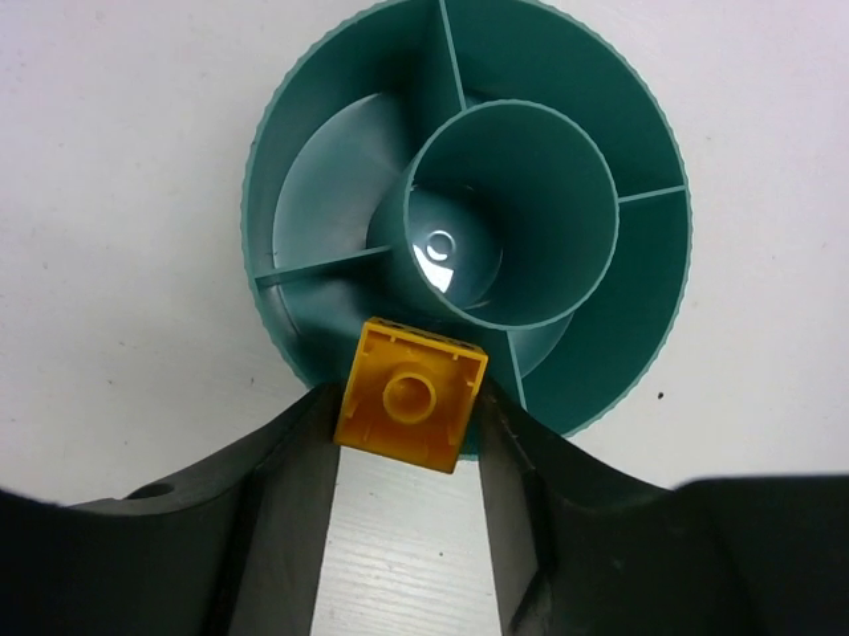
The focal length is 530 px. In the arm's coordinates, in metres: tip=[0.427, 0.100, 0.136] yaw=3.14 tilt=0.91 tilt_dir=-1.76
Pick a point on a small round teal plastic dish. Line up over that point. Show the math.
Small round teal plastic dish: pixel (494, 225)
Where the gripper would land: (408, 389)
Offset right in the image ≈ 0.052 m
Offset up in the image ≈ 0.061 m
Image right, in the arm's axes = (cos(yaw), sin(yaw)) = (cos(3.14), sin(3.14)) = (-1.000, 0.002)
Image up, in the arm's axes = (-sin(yaw), cos(yaw)) = (-0.002, -1.000)
Move = offset right · image right + offset up · image up = 0.052 · (-1.000, 0.002) + 0.061 · (-0.002, -1.000) = (-0.052, -0.061) m
New position = tip + move = (0.427, 0.100) + (-0.052, -0.061) = (0.375, 0.039) m
Length of the move = √((-0.052)² + (-0.061)²) = 0.080 m
Lined up to begin with (within 0.02 m)? 0.080 ≥ 0.02, so no
